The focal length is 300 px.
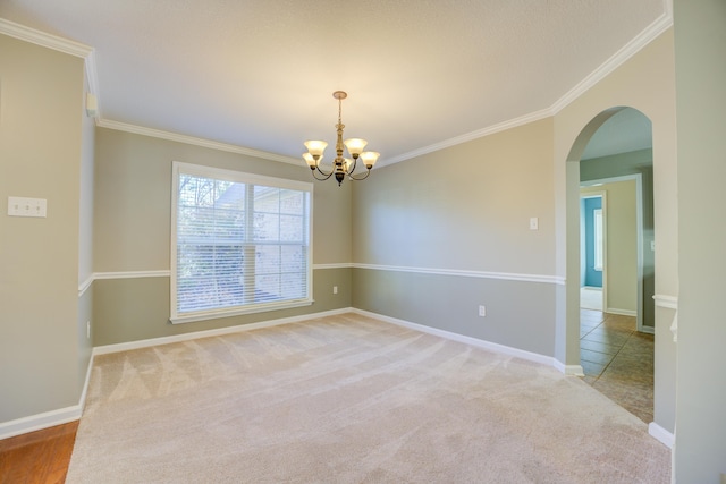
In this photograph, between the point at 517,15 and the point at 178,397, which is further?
the point at 178,397

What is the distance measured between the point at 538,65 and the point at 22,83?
3.40 metres

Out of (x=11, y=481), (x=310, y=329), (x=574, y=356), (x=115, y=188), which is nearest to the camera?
(x=11, y=481)

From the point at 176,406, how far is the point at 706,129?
320 centimetres

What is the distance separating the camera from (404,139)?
12.5ft

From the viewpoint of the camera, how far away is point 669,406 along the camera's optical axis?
1764 mm

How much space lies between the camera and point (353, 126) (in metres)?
3.36

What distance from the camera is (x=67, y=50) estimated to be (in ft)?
6.52

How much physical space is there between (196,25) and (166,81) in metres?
0.87

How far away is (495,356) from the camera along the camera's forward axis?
10.5 feet

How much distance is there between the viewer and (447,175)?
388 cm

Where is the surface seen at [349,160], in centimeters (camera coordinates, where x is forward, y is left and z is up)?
(471, 20, 127)

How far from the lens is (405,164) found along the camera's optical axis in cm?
445

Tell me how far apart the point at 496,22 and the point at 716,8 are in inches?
38.8

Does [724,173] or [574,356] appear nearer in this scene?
[724,173]

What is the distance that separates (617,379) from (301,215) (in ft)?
13.7

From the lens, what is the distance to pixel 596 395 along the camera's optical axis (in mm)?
2379

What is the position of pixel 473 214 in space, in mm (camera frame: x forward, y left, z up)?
(3592, -1313, 323)

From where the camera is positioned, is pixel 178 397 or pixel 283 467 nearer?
pixel 283 467

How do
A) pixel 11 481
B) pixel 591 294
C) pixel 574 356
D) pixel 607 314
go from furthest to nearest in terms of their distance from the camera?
pixel 591 294, pixel 607 314, pixel 574 356, pixel 11 481

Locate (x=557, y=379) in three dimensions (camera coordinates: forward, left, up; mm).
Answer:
(2654, -1707, -1204)

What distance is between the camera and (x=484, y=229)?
3484 mm

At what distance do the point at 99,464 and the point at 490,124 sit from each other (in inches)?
160
